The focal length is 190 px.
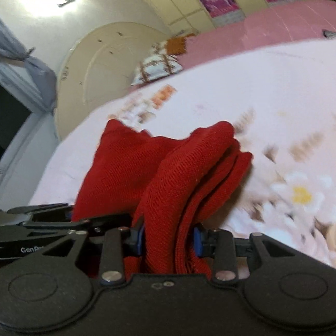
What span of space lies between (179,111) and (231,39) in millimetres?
1183

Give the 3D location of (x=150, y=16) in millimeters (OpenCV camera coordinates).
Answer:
(-226, -1951, 1914)

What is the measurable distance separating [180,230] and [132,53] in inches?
77.39

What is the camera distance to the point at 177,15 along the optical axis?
6.041 ft

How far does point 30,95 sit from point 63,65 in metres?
0.351

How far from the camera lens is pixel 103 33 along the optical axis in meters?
1.389

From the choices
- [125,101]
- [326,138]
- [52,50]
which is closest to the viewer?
[326,138]

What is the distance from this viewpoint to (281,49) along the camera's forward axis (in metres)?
0.288

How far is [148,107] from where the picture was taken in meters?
0.445

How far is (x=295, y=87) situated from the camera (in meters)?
0.225

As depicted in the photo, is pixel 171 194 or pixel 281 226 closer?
pixel 171 194

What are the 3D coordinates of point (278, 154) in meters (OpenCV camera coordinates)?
(0.125, -0.017, 0.194)

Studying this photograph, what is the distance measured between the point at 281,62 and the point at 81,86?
135.1 centimetres

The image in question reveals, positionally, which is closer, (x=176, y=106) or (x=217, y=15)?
(x=176, y=106)

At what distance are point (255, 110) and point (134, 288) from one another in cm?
26.9

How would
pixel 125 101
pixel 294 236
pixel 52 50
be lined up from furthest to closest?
pixel 52 50 → pixel 125 101 → pixel 294 236

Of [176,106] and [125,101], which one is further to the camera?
[125,101]

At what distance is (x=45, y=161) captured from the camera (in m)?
1.116

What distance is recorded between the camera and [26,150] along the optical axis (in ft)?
3.362

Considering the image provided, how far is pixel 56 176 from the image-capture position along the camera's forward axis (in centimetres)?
57.7

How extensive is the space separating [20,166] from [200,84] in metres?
1.219

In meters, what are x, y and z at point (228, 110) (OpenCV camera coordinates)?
(0.093, -0.089, 0.281)

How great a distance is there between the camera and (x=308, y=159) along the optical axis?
6.57 inches
